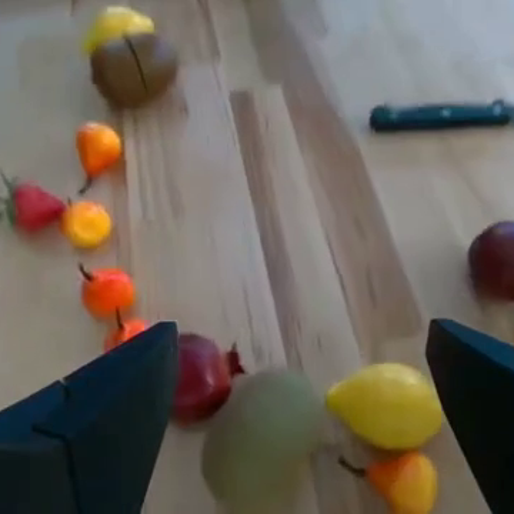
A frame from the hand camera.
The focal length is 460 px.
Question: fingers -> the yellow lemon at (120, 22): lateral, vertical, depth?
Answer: Left: 5.0 inches / up: 4.0 inches / forward: 12.2 inches

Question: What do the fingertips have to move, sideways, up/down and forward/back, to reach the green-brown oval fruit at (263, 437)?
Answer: Left: 0.5 inches / down: 3.9 inches / forward: 3.0 inches

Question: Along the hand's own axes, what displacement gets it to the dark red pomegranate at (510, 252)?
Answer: Right: 5.1 inches / down: 1.4 inches / forward: 6.1 inches

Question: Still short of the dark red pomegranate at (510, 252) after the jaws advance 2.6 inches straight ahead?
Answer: Yep

